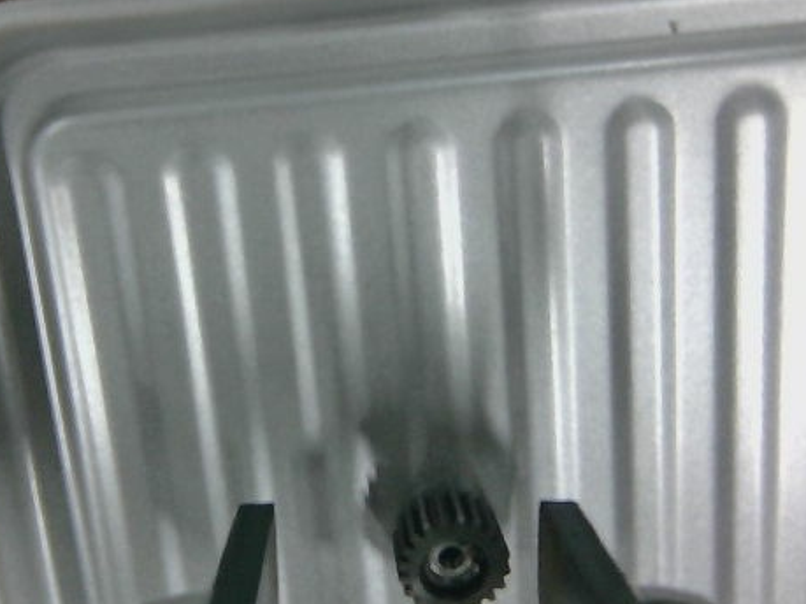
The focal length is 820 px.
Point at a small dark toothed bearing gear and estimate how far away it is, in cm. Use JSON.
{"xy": [450, 546], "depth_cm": 15.7}
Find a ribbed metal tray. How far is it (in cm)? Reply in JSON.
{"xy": [559, 201], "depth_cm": 15.3}
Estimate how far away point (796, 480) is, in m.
0.17
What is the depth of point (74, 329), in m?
0.16
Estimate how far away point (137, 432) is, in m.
0.16
